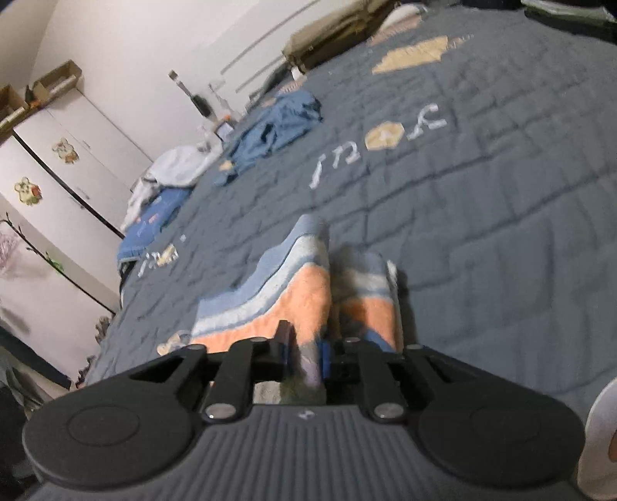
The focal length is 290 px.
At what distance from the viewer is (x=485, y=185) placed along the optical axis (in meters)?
0.196

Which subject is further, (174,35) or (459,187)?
(174,35)

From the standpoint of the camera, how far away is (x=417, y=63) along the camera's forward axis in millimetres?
450

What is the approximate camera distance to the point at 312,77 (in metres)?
0.932

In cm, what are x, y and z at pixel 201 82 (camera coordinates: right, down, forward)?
(-68.7, -116.9, 154.1)

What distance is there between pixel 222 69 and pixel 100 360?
5.468 ft

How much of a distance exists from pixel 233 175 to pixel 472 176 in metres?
0.544

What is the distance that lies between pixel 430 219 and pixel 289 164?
0.307 meters

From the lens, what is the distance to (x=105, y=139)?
5.753 ft

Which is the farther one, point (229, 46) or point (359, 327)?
point (229, 46)

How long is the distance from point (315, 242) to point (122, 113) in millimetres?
2480

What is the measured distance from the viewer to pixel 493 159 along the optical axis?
8.00 inches

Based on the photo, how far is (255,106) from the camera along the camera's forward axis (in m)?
1.317

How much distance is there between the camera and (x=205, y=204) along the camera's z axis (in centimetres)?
64.5

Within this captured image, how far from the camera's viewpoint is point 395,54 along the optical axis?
57.2cm

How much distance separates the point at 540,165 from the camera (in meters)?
0.164

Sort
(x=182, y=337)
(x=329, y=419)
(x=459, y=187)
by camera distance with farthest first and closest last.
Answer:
(x=182, y=337), (x=459, y=187), (x=329, y=419)

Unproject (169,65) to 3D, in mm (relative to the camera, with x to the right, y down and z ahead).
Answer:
(-919, -1310, 1441)

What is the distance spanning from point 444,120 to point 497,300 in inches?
9.23

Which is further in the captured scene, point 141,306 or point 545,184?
point 141,306

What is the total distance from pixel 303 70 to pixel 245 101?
63.0 centimetres

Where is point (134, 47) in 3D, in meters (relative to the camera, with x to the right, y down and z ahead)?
(-1.189, -1.478, 1.311)

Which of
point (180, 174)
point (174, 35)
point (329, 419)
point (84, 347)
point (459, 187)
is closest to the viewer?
point (329, 419)
